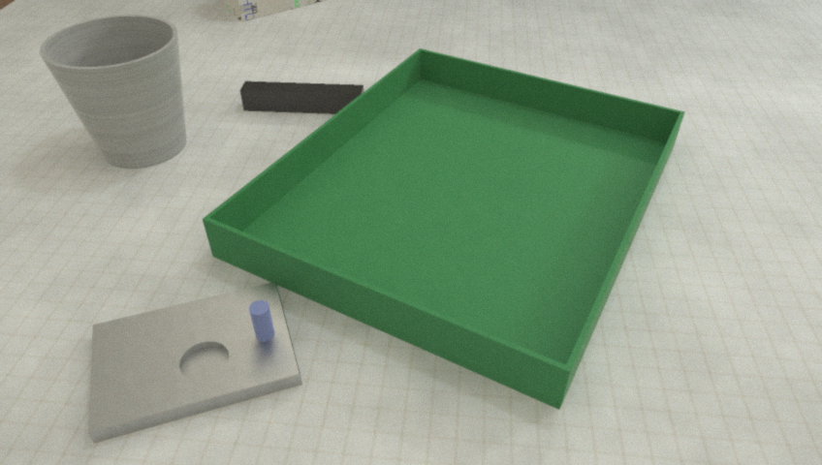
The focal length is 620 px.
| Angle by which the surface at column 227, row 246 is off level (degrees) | 90 |
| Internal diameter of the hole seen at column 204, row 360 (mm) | 25 |
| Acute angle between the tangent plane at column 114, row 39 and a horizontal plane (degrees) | 81 |
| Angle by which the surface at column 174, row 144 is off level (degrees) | 81 |
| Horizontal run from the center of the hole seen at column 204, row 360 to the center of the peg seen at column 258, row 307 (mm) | 34 |
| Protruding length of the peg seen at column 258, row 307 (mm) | 22 |
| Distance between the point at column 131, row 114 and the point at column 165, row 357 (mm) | 197 |
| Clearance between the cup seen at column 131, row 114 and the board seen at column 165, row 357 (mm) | 160 |
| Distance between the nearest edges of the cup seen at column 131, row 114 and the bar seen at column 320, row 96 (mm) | 52 |
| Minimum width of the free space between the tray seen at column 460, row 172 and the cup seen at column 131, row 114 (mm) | 99 |
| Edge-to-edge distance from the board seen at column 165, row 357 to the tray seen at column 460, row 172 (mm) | 4 |
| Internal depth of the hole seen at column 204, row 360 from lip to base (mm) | 4 |
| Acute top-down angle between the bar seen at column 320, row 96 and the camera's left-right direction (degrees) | 4 |
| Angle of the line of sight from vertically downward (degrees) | 49 |
